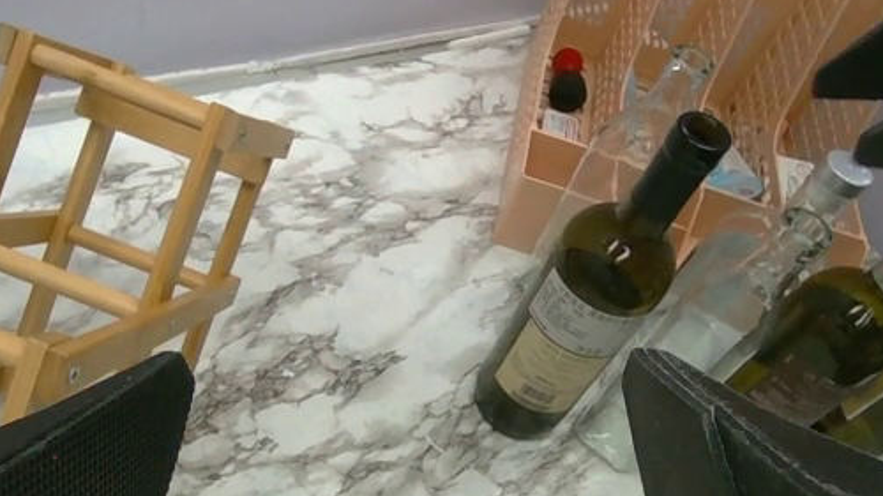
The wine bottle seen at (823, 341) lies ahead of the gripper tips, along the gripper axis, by 19 cm.
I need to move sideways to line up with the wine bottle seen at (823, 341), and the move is 25 cm to the right.
